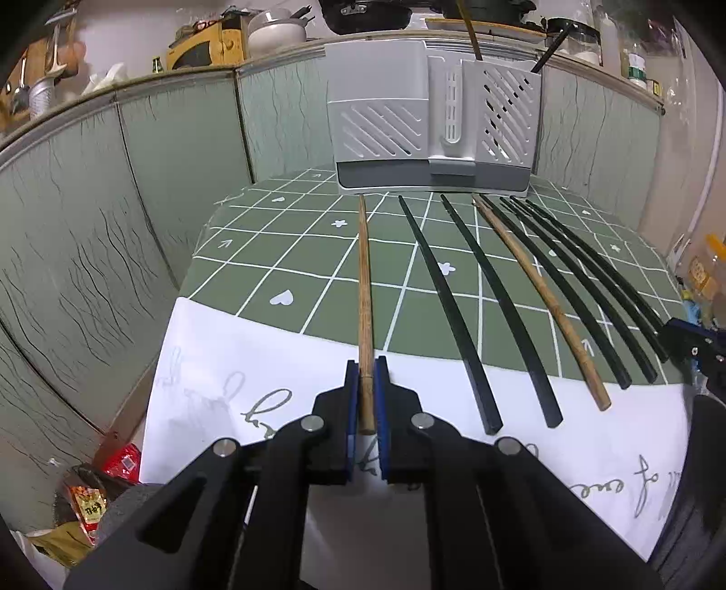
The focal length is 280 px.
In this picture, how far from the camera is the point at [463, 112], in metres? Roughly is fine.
0.23

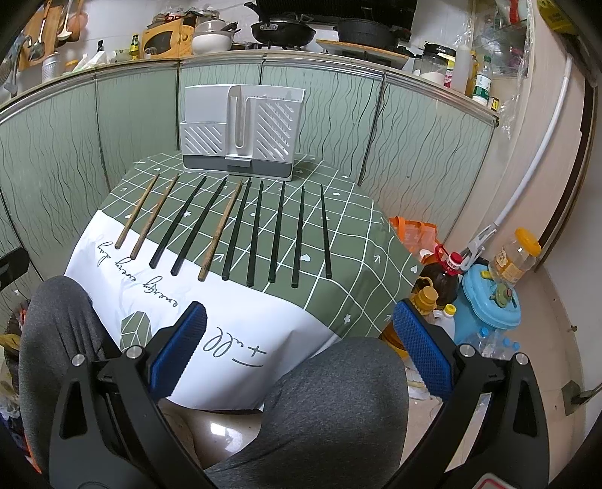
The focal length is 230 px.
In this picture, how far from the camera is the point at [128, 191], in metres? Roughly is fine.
0.35

